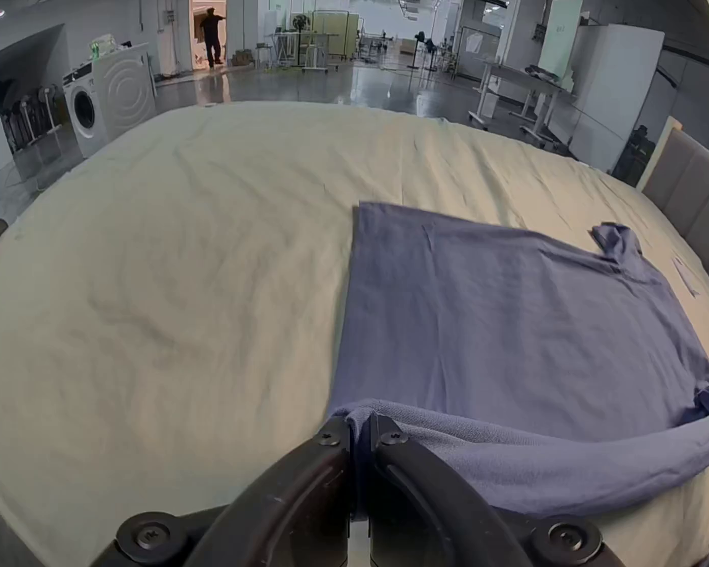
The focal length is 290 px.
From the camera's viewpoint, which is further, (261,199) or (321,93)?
(321,93)

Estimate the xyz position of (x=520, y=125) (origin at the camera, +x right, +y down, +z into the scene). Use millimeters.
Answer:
(2208, -2139, 3087)

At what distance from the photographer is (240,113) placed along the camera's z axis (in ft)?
2.422

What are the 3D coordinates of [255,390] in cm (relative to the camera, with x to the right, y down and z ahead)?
(-8.1, 8.7, 21.6)

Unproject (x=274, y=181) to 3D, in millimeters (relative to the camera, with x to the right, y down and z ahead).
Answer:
(-130, -166, 440)

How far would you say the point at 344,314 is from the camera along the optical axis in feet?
0.908

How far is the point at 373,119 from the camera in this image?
729 mm

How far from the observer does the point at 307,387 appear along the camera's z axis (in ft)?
0.735

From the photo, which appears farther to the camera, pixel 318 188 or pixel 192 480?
pixel 318 188

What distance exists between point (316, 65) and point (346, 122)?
16.425 ft

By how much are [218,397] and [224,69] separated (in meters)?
6.944

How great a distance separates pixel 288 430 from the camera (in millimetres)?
198

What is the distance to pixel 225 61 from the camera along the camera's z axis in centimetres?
492.3

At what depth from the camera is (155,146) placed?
0.571 meters

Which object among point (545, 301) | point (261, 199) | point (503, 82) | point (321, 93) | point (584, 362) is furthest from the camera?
point (503, 82)

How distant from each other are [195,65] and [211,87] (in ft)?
8.806

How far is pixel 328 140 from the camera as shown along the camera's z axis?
58.4cm

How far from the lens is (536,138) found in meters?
2.642

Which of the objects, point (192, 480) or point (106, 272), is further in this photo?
point (106, 272)

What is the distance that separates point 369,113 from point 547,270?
0.689 m

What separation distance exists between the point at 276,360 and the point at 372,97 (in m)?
3.719

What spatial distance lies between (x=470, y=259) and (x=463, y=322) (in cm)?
10.3

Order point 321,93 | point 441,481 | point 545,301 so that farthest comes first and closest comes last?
point 321,93
point 545,301
point 441,481
